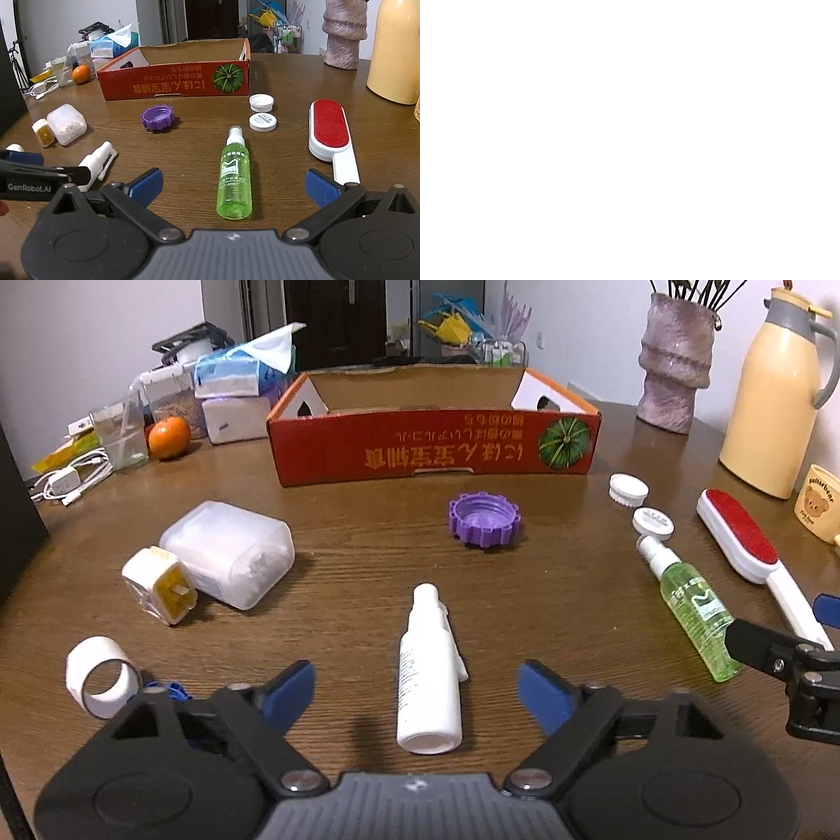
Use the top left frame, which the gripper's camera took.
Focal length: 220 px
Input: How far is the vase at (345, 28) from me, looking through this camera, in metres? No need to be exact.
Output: 0.49 m
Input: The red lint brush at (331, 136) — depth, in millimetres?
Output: 253 mm
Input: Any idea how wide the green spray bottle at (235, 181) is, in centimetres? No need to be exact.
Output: 3 cm
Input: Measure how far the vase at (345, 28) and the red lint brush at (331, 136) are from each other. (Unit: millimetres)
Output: 398 mm
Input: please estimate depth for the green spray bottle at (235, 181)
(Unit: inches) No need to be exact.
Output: 8 in
